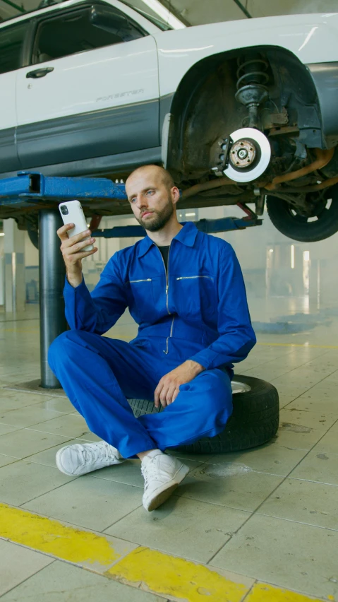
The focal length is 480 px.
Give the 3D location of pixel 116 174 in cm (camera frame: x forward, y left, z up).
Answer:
(284, 31, 75)

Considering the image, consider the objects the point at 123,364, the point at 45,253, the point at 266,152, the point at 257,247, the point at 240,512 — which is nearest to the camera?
the point at 240,512

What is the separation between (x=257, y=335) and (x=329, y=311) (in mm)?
2427

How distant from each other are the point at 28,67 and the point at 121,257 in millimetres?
1790

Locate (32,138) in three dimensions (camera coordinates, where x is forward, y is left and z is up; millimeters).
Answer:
(2914, 832, 984)

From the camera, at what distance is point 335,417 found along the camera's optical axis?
2367 mm

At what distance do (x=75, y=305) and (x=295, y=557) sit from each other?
37.9 inches

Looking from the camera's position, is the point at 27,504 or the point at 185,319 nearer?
the point at 27,504

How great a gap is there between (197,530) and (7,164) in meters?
2.58

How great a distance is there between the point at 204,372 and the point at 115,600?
69 cm

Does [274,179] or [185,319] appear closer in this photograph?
[185,319]

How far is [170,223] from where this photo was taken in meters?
1.79

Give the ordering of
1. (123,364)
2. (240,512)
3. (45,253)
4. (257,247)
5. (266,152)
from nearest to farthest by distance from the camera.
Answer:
1. (240,512)
2. (123,364)
3. (266,152)
4. (45,253)
5. (257,247)

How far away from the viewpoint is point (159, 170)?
174cm

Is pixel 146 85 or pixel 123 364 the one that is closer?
pixel 123 364

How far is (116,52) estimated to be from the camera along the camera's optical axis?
264 cm

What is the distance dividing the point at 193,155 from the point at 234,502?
1913 millimetres

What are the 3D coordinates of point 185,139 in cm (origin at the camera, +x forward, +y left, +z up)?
(267, -9, 90)

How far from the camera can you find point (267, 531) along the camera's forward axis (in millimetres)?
1243

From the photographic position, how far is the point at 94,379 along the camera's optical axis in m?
1.47

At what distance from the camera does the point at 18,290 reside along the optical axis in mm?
10680

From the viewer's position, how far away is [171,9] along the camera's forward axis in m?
6.36

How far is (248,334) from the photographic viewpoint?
1622 millimetres
